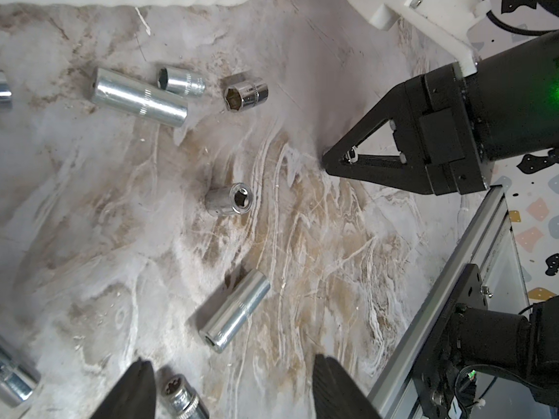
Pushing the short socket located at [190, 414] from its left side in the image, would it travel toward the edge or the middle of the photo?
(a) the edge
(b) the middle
b
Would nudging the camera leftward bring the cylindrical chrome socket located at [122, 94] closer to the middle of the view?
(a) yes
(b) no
a
